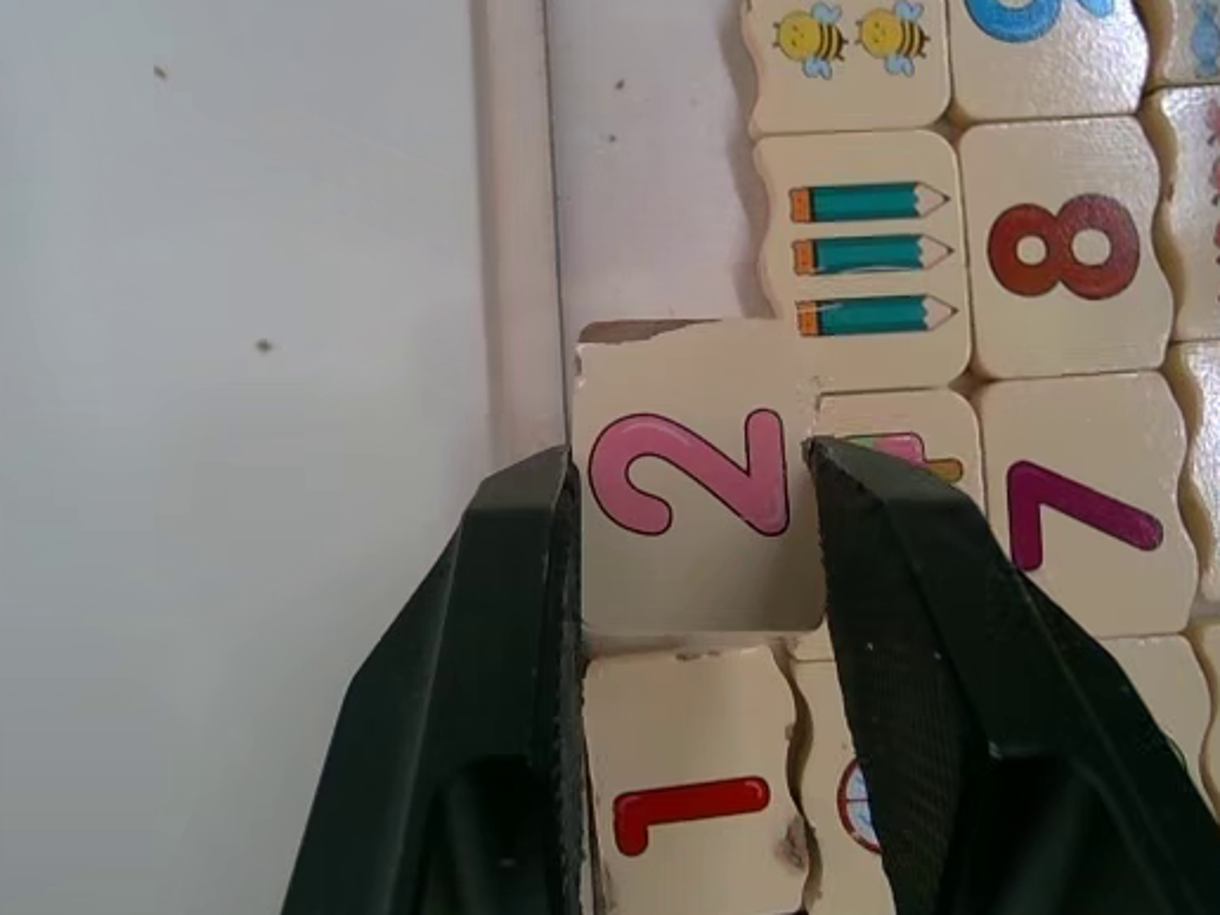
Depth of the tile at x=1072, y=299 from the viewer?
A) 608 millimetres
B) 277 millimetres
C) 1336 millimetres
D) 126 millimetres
D) 126 millimetres

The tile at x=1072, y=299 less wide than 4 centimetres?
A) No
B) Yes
B) Yes

